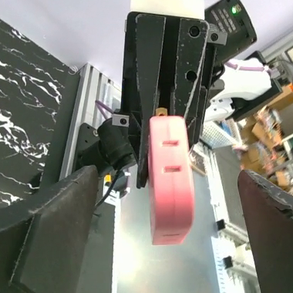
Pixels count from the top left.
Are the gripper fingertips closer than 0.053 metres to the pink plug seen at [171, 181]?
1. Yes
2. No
1
